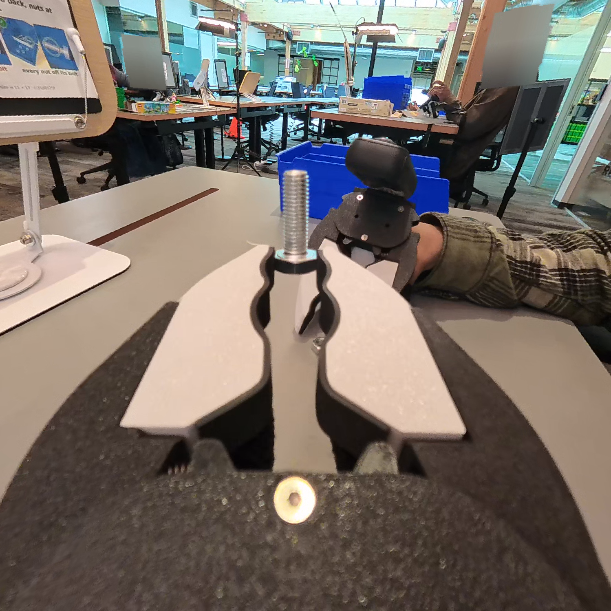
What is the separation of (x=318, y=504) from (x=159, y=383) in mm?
41

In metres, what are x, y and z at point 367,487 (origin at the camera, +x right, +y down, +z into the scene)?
(0.009, 0.028, 0.054)

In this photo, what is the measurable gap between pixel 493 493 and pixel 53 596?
0.210 ft

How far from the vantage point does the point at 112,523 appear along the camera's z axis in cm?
4.9

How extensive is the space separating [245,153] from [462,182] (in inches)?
111.35

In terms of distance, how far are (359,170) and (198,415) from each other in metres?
0.21

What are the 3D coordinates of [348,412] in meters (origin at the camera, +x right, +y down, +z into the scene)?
(0.009, 0.021, 0.071)

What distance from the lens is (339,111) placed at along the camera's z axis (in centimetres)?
178.0

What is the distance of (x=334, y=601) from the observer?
0.04 metres

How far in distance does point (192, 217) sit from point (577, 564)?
1.862 feet

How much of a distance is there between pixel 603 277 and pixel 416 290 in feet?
0.64

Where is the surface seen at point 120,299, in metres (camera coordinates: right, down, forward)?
(-0.192, -0.009, 0.335)

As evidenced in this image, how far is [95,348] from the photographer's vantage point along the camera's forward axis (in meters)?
0.28

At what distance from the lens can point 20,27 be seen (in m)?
0.26

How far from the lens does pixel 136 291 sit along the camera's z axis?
350 mm

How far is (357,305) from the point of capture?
9.6 centimetres

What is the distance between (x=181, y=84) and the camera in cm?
384.9

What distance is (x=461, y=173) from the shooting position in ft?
6.24
